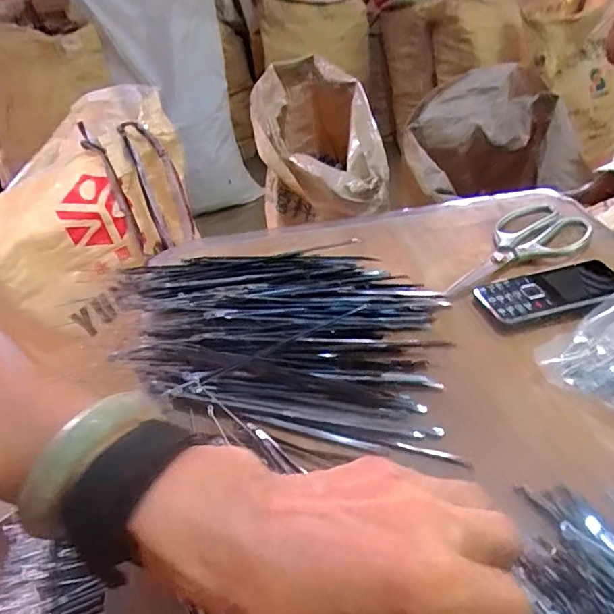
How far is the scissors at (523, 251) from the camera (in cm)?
51.2
